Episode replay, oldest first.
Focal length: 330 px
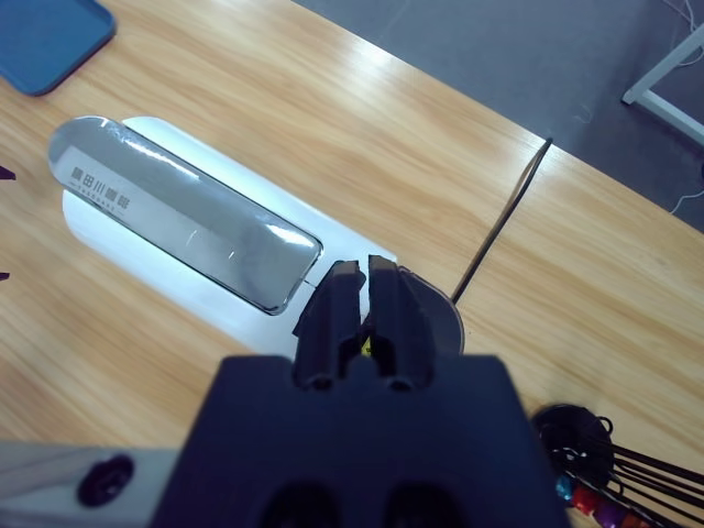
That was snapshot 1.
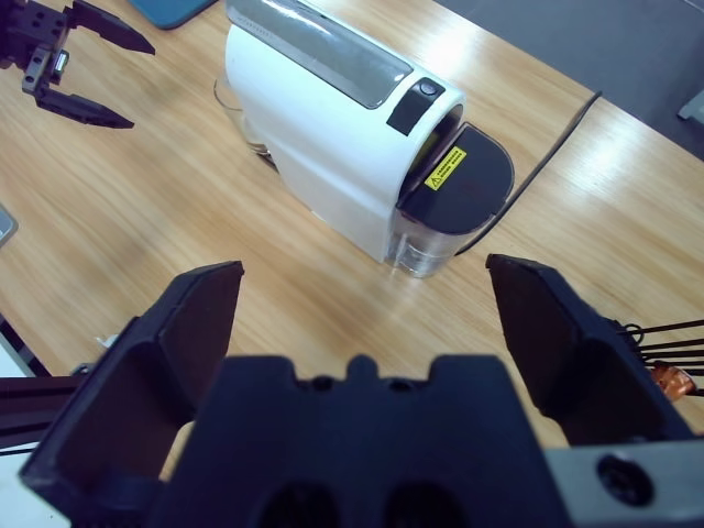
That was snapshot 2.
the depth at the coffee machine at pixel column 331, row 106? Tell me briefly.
Looks like 24.9 centimeters.
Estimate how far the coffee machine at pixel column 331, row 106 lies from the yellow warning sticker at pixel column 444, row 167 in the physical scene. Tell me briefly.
About 10.6 centimeters, straight-line.
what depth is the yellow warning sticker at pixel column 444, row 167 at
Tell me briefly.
Depth: 28.1 centimeters.
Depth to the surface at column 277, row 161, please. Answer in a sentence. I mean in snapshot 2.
It's about 38.3 centimeters away.
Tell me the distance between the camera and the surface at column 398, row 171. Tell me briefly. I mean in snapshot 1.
43.4 centimeters from the camera.
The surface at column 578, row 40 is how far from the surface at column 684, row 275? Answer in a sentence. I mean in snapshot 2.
The distance is about 159.4 centimeters.
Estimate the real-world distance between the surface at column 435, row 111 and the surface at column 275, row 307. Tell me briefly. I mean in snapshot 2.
Straight line: 29.7 centimeters.
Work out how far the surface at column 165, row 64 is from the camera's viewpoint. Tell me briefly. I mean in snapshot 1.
44.7 centimeters or so.
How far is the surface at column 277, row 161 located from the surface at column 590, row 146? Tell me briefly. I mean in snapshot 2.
44.4 centimeters or so.
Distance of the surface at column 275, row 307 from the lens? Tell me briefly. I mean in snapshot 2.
Roughly 42.5 centimeters from the viewpoint.
